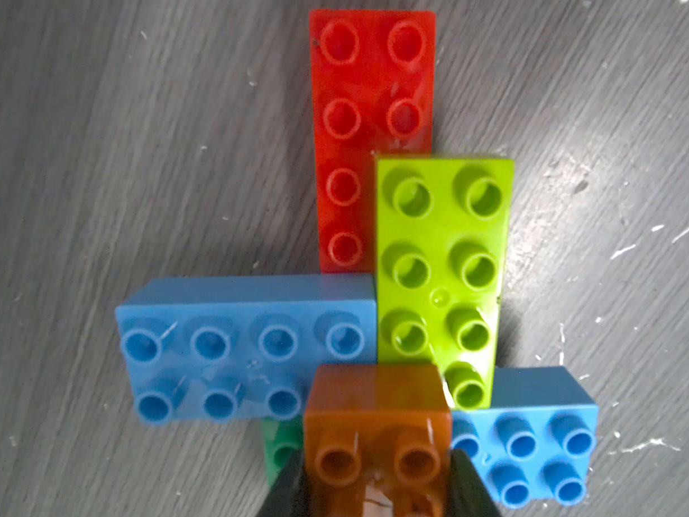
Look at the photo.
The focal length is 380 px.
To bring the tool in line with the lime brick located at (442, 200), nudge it right.
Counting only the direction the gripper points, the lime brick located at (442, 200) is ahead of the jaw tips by 1.7 centimetres.
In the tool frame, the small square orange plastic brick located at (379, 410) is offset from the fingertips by 0.1 centimetres right, 2.9 centimetres up and 0.7 centimetres back.
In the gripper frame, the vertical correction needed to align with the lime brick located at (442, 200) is 6.2 centimetres up.
